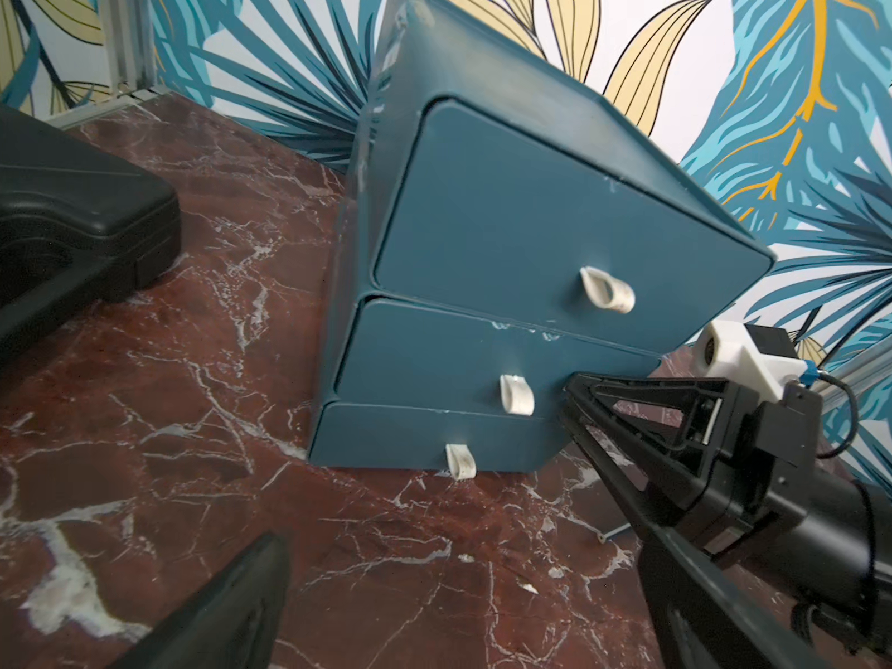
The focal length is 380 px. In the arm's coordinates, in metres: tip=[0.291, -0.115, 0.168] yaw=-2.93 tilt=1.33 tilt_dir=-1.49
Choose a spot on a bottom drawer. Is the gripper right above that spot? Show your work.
Bottom drawer: at (363, 435)
Where the gripper would land: (318, 658)
Gap right in the image ~ -0.011 m, after correcting for the viewing angle (in raw pixels, the point is right of the landing spot)
Gap up in the image ~ 0.089 m
Image right, in the arm's axes = (cos(yaw), sin(yaw)) = (cos(-2.93), sin(-2.93)) = (-0.978, -0.210)
Image up, in the arm's axes = (-sin(yaw), cos(yaw)) = (0.210, -0.978)
Move = gap right * image right + gap up * image up = -0.011 * (-0.978, -0.210) + 0.089 * (0.210, -0.978) = (0.029, -0.085) m
New position = tip + move = (0.291, -0.115) + (0.029, -0.085) = (0.320, -0.200) m
Length of the move = sqrt(0.029**2 + (-0.085)**2) = 0.090 m
Lined up (within 0.02 m)? 0.090 >= 0.02, so no
